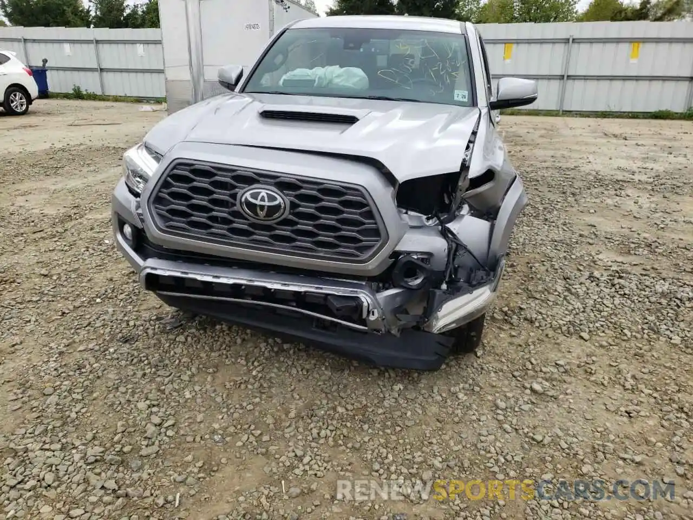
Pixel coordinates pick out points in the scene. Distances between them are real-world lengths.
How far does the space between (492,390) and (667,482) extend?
859 millimetres

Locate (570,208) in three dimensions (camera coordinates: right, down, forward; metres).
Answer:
(2.53, -0.58, 5.87)

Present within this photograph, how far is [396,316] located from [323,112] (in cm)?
111

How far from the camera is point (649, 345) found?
3.21 meters

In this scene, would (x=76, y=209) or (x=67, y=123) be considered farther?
(x=67, y=123)

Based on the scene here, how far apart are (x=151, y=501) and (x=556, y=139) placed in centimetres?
1089

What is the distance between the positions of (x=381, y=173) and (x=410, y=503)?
4.52 ft

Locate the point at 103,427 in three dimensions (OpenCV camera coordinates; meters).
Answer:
(-1.14, 0.79, 2.45)

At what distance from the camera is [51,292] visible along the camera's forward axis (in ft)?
12.2

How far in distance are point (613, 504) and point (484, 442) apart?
560 mm

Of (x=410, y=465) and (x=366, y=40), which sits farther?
(x=366, y=40)

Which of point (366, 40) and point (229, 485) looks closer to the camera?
point (229, 485)

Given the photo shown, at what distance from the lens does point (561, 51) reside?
1617cm

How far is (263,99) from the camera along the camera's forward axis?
3211 millimetres

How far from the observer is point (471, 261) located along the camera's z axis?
238 cm

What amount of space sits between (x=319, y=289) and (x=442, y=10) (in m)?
23.0

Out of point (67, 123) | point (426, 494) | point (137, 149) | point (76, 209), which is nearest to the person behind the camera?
point (426, 494)

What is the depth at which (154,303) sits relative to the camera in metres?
3.60

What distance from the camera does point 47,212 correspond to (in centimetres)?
542

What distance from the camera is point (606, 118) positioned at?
15.4 metres

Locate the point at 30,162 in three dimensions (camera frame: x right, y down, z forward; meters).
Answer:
(-4.60, -1.42, 7.58)

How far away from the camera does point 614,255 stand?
449 cm

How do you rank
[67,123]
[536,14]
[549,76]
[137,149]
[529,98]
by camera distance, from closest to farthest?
1. [137,149]
2. [529,98]
3. [67,123]
4. [549,76]
5. [536,14]
